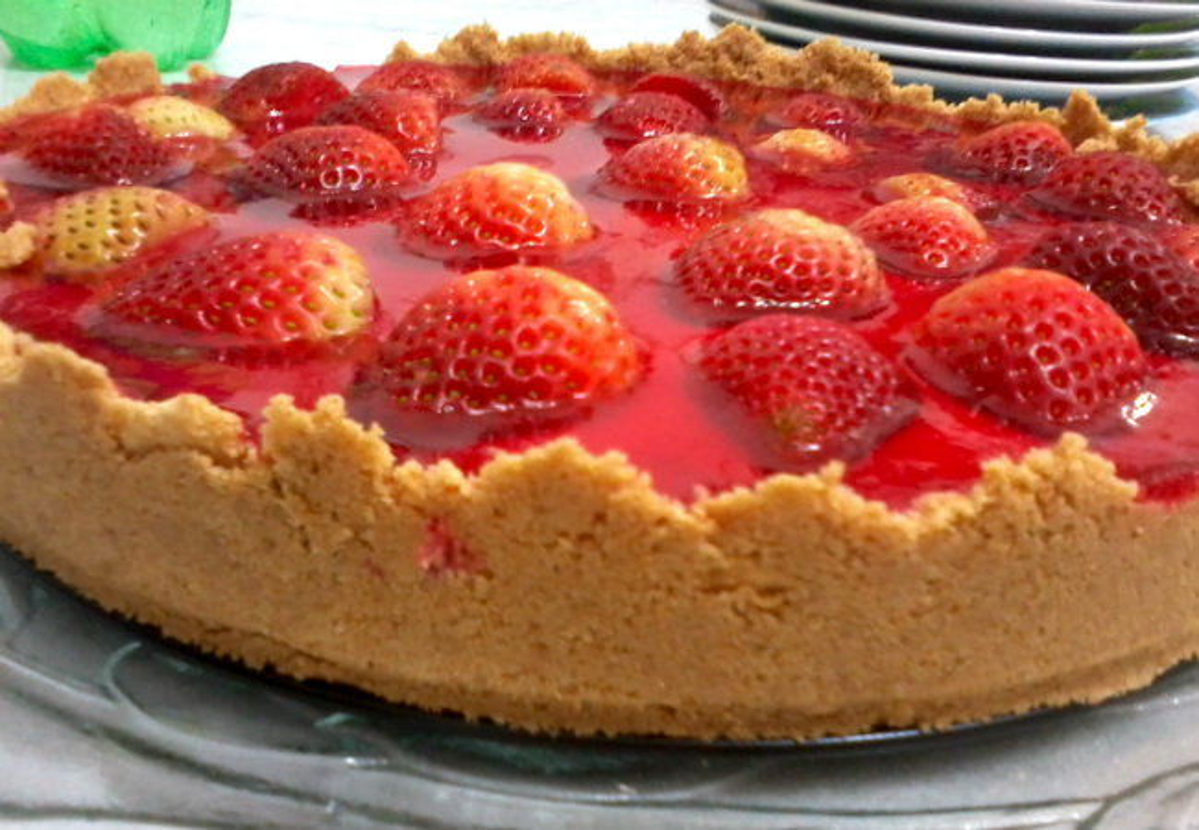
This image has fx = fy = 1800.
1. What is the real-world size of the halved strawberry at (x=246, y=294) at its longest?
Around 3.8 centimeters long.
